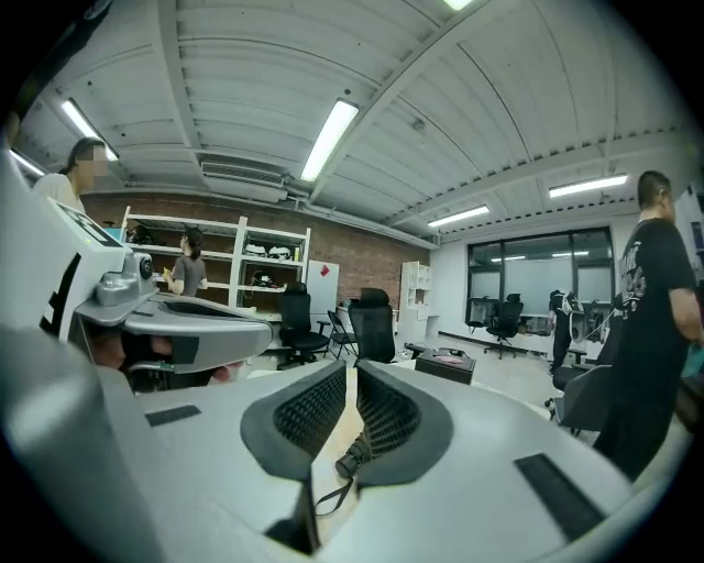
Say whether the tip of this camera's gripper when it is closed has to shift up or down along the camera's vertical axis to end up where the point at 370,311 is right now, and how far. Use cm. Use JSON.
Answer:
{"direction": "down", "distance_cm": 24.5}

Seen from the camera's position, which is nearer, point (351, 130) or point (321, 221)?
point (351, 130)

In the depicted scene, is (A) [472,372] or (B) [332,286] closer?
(A) [472,372]

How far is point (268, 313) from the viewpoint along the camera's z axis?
247.0 centimetres

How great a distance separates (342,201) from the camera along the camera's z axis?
330.6cm

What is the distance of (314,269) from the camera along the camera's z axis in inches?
103.33

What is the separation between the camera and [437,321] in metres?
4.404

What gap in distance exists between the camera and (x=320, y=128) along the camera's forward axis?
59.87 inches

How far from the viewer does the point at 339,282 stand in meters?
3.522

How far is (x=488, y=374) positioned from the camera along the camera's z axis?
183.5 cm

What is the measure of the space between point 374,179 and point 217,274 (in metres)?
3.087

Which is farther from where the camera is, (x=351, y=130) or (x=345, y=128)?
(x=351, y=130)

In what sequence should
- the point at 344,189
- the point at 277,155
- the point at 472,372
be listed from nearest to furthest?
1. the point at 472,372
2. the point at 277,155
3. the point at 344,189

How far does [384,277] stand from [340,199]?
6.899 feet

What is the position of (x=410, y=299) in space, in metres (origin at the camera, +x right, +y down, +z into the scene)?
(1.477, 0.514, 4.071)

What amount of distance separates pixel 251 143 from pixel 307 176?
954 mm

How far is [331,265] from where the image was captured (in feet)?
9.098

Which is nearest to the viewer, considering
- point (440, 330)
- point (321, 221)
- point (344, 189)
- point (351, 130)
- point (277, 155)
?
point (351, 130)

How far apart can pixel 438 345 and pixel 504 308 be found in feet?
5.379

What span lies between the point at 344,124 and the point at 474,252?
4447 mm

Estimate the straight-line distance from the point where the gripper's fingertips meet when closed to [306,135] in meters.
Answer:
2.441

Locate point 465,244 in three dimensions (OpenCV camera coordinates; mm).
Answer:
(3085, -949, 3974)

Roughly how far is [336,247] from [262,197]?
68.58 inches

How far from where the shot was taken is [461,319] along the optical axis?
3.830 meters

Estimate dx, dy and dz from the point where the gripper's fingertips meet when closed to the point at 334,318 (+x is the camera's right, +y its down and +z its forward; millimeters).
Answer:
(-243, 498, 2197)

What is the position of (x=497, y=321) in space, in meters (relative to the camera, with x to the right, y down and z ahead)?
(3.082, 0.898, 2.813)

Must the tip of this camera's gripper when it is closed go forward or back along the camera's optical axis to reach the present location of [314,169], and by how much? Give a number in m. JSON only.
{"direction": "forward", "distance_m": 1.695}
